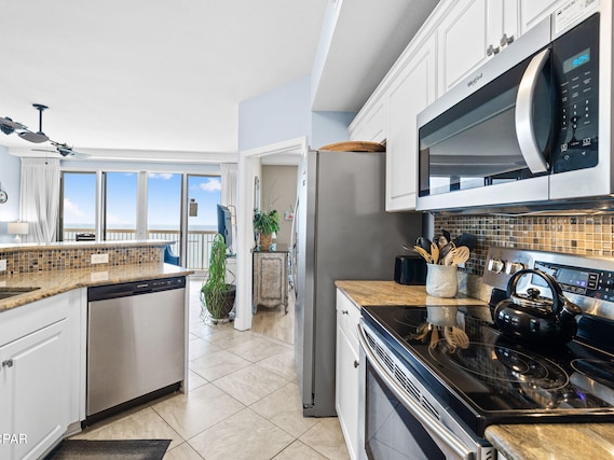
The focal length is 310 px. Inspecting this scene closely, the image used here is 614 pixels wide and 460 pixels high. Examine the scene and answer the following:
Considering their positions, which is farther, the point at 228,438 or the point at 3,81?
the point at 3,81

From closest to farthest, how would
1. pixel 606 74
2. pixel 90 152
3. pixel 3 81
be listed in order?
pixel 606 74 < pixel 3 81 < pixel 90 152

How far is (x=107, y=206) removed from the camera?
6.36 metres

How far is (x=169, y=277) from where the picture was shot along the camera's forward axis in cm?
205

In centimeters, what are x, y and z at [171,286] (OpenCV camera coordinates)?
(-93, 38, 206)

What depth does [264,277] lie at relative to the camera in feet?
13.7

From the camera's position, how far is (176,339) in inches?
83.1

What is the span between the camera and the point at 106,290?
1745 millimetres

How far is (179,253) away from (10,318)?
5.44 metres

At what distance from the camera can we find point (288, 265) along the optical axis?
4.36 meters

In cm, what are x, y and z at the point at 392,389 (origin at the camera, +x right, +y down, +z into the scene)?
(24, 45, 88)

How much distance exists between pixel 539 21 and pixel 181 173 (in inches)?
259

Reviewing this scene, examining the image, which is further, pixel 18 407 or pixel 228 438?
pixel 228 438

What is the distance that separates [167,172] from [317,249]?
5648 mm

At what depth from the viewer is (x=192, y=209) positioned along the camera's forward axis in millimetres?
6454

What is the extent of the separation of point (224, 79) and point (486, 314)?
119 inches

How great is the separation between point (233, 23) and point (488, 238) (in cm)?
220

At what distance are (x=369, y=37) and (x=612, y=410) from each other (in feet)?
6.36

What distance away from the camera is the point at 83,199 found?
20.8 ft

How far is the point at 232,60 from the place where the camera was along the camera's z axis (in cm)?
272

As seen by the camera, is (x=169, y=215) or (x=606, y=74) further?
(x=169, y=215)

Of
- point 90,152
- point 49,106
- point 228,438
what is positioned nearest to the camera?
point 228,438

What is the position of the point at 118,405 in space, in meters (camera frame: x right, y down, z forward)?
(-1.16, 1.08, 1.83)
